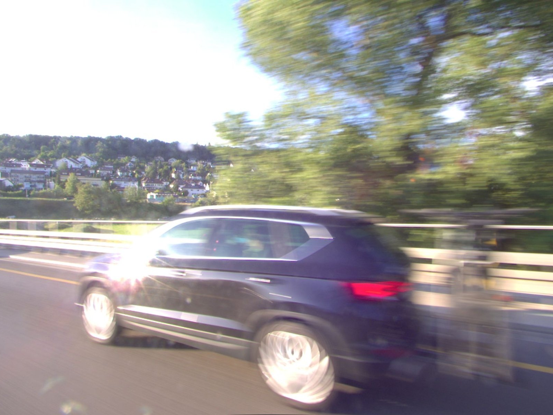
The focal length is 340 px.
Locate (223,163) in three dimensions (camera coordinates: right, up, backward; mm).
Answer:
(-2869, 2292, -18515)

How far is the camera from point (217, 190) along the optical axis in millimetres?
18777

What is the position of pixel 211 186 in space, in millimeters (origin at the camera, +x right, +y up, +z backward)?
(-3746, 1124, -19392)

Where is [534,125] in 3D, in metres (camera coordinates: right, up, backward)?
(14.09, 4.31, -18.92)

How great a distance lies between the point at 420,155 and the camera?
18439 millimetres

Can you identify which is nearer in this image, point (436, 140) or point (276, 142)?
point (276, 142)

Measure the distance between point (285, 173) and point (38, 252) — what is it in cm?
1142

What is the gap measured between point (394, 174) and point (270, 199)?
7267 mm

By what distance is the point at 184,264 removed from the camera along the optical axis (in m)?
3.34

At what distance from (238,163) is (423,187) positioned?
440 inches

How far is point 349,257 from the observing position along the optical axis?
8.29 feet

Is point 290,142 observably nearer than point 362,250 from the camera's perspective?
No

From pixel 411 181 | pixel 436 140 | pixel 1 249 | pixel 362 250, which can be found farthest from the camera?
pixel 436 140

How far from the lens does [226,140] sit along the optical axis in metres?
17.8

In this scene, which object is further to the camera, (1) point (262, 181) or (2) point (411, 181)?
(1) point (262, 181)

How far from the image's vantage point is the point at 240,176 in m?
19.6

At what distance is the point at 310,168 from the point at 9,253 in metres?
12.8

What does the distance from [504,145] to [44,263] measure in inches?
726

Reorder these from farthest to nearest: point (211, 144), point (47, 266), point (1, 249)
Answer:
1. point (211, 144)
2. point (1, 249)
3. point (47, 266)

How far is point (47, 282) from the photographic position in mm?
7668

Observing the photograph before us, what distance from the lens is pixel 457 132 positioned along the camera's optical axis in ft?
52.9

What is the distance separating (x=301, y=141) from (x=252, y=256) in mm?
19533

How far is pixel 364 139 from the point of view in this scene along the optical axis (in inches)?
866
